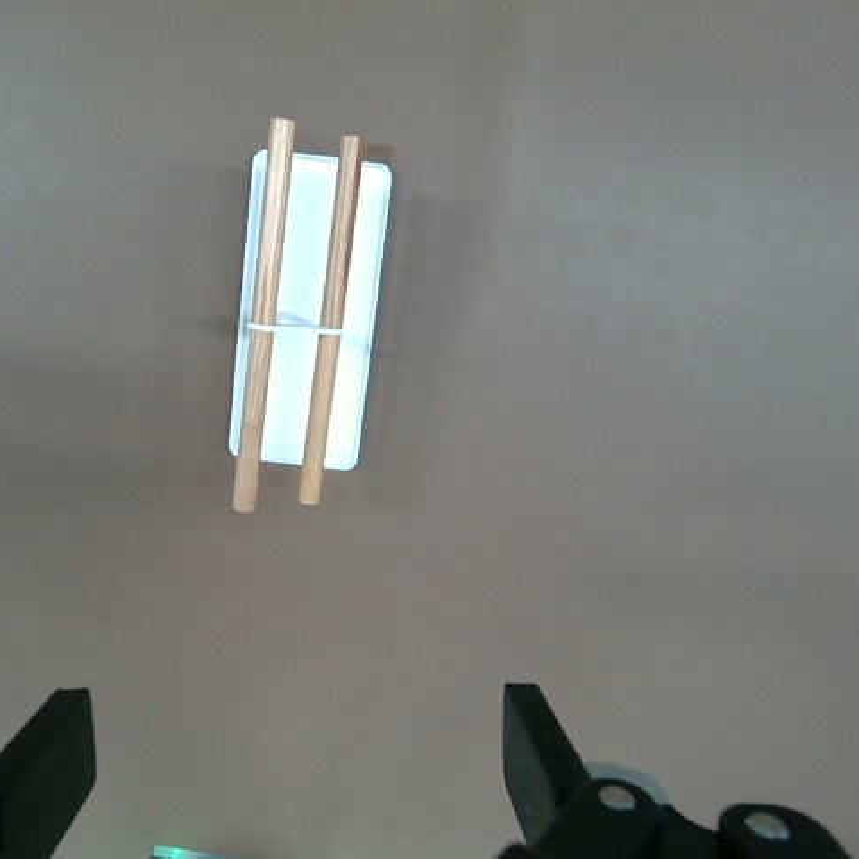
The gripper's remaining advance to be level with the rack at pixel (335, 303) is 11 in.
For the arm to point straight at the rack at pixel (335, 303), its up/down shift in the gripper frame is 5 in up.
